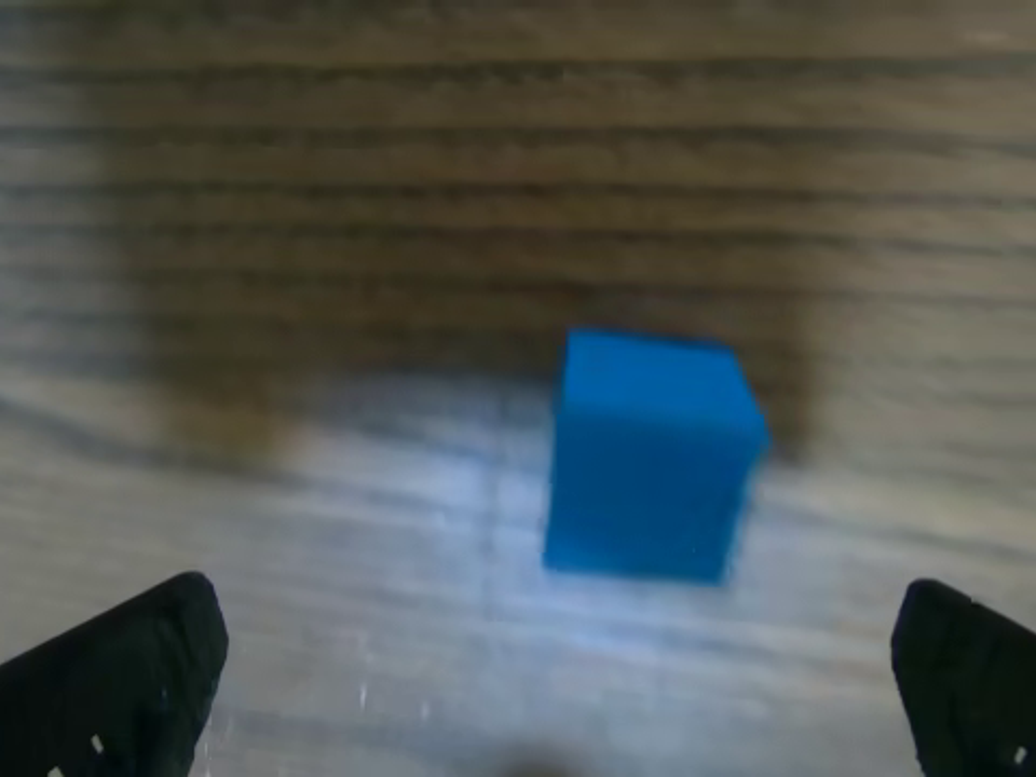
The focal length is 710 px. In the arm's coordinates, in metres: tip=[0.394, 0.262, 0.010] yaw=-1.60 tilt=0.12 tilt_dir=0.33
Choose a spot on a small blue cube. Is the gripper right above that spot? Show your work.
Small blue cube: pixel (646, 458)
Spot straight below the gripper: (564, 514)
Offset right in the image ~ 0.011 m
Offset up in the image ~ 0.024 m
Image right, in the arm's axes = (cos(yaw), sin(yaw)) = (cos(-1.60), sin(-1.60)) = (-0.029, -1.000)
Image up, in the arm's axes = (-sin(yaw), cos(yaw)) = (1.000, -0.029)
Move = offset right * image right + offset up * image up = 0.011 * (-0.029, -1.000) + 0.024 * (1.000, -0.029) = (0.024, -0.012) m
Goal = tip + move = (0.394, 0.262) + (0.024, -0.012) = (0.418, 0.250) m
Distance to move = sqrt(0.024**2 + (-0.012)**2) = 0.027 m
Lined up (within 0.02 m)? 0.027 >= 0.02, so no
